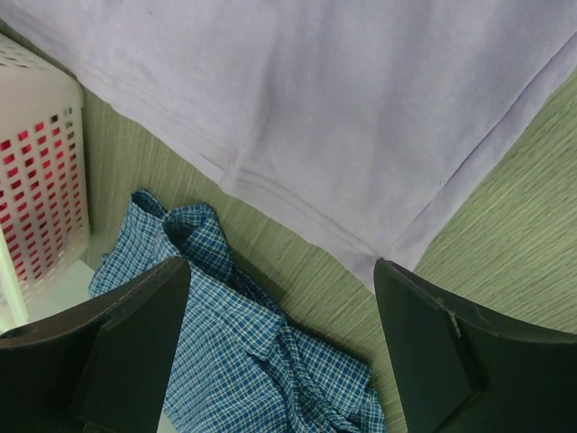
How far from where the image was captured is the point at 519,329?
71mm

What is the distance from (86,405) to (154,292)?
0.039 meters

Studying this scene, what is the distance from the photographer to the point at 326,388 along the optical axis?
0.272 metres

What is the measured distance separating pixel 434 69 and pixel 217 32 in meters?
0.119

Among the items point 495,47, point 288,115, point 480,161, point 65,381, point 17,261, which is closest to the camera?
point 65,381

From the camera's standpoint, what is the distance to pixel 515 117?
156 millimetres

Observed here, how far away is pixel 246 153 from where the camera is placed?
0.231 meters

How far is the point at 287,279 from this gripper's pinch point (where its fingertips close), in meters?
0.129

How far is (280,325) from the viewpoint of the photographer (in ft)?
0.869

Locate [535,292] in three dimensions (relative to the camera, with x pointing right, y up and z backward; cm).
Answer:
(13.5, -4.1, -19.2)

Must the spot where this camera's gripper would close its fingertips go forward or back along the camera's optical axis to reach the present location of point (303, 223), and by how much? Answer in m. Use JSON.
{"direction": "forward", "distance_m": 0.089}

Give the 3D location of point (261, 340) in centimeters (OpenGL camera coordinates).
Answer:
(-2.1, -9.2, -26.7)

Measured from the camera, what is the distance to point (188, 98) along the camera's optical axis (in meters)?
0.230

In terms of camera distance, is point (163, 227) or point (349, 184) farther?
point (163, 227)

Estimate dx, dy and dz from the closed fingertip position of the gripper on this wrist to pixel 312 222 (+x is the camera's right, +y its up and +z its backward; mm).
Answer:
(19, 16, -86)

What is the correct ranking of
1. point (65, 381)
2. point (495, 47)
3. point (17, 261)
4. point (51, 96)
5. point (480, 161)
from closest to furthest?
point (65, 381) < point (495, 47) < point (480, 161) < point (51, 96) < point (17, 261)

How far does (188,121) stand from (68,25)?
0.109 metres

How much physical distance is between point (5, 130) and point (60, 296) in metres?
0.301

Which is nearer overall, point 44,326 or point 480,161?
point 44,326

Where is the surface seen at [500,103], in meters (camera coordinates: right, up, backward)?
(0.094, 0.051, -0.155)

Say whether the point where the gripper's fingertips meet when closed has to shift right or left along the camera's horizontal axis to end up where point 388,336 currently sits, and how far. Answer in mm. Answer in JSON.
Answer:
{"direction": "right", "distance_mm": 39}

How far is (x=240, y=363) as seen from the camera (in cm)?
28.8

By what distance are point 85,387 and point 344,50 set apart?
0.170 metres

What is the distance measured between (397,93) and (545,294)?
0.444 ft

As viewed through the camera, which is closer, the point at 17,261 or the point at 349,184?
the point at 349,184

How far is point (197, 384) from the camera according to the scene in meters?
0.315

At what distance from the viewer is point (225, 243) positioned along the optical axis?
11.06 inches
